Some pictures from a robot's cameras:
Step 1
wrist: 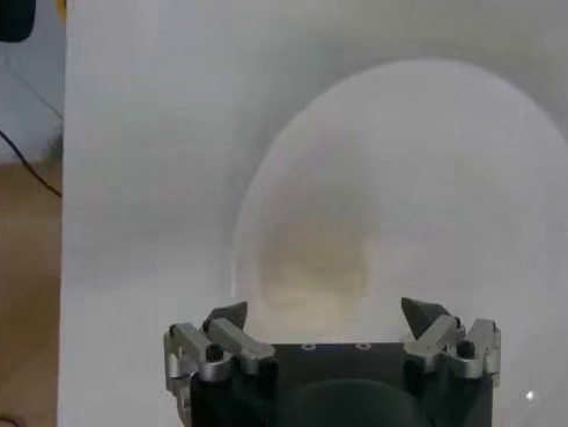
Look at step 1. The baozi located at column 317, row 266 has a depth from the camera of 0.30 m.
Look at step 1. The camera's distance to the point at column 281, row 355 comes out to 0.16 m.
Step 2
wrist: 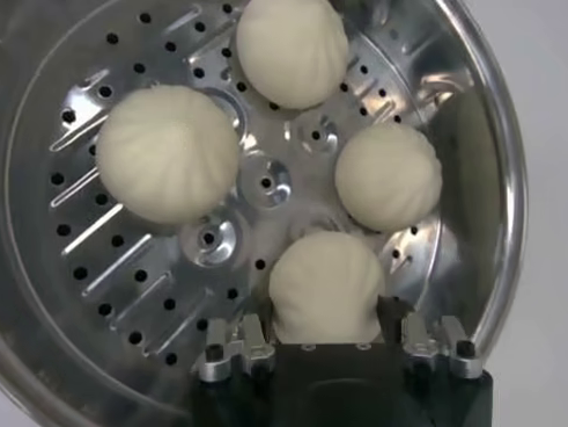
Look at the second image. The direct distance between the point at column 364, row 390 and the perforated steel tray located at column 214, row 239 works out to 0.14 m.
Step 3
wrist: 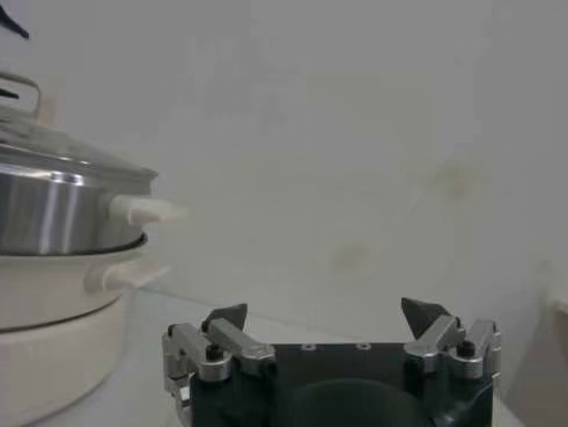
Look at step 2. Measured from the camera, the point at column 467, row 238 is 0.25 m away.
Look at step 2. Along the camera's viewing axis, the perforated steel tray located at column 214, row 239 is 0.24 m out.
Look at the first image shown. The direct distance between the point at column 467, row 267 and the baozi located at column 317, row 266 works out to 0.13 m.
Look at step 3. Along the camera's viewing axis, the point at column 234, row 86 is 0.69 m out.
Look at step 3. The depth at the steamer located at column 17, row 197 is 0.27 m.
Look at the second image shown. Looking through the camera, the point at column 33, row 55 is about 0.21 m away.
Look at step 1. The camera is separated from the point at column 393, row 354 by 0.16 m.
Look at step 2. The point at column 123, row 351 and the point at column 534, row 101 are 0.47 m apart.
